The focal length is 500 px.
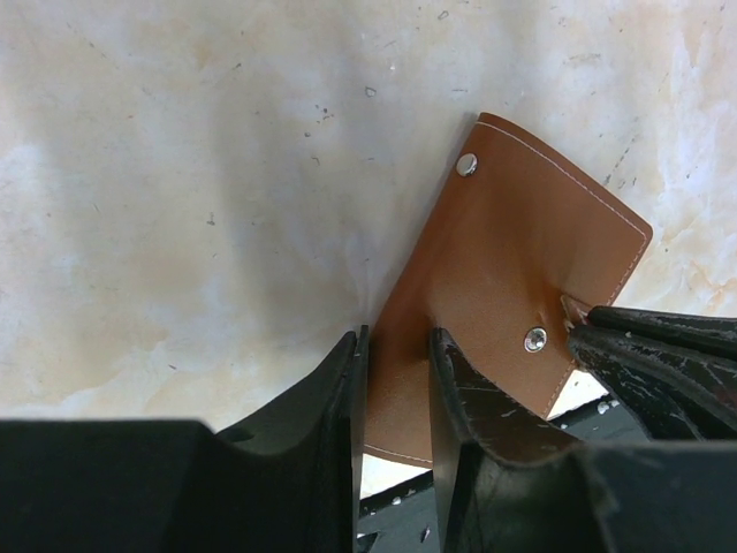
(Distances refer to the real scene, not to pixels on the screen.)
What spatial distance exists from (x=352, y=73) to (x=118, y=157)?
0.195 feet

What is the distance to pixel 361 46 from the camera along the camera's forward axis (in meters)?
0.126

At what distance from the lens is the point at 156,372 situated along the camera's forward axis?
0.133m

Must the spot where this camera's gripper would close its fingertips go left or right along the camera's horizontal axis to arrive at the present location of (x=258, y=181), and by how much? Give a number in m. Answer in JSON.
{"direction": "left", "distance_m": 0.035}

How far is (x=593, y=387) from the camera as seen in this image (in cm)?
20.8

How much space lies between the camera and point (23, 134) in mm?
106

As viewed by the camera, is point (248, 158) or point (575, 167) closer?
point (248, 158)

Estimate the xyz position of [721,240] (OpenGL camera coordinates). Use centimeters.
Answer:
(15.5, 1.6, -20.9)

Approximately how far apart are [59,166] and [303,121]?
5.5 cm

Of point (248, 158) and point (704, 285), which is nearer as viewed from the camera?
point (248, 158)

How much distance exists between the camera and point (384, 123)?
135 millimetres

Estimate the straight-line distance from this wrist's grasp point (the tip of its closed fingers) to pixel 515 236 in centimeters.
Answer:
5.0

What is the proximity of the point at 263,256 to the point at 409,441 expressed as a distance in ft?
0.266

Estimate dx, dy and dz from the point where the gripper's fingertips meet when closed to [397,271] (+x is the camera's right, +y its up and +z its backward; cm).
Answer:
(0.1, 2.1, -0.3)

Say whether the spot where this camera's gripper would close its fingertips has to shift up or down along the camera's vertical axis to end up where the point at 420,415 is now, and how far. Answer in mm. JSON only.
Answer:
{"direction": "down", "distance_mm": 26}

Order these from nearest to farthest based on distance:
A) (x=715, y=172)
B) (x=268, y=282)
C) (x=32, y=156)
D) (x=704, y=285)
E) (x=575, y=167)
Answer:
1. (x=32, y=156)
2. (x=268, y=282)
3. (x=575, y=167)
4. (x=715, y=172)
5. (x=704, y=285)

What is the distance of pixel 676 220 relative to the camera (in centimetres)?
19.4

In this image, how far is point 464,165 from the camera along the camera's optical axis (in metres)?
0.146

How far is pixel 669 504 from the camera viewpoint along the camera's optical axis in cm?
2.9

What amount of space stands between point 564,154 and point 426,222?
5.5 cm

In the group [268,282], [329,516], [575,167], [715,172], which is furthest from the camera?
[715,172]

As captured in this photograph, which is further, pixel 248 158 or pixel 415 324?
pixel 415 324

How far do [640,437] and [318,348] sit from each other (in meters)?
0.173

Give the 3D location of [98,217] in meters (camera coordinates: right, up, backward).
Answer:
(-0.062, 0.014, -0.117)

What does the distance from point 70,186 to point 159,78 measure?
31 mm

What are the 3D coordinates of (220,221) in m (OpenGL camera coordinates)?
(-0.037, 0.014, -0.127)

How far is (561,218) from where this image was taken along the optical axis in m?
0.158
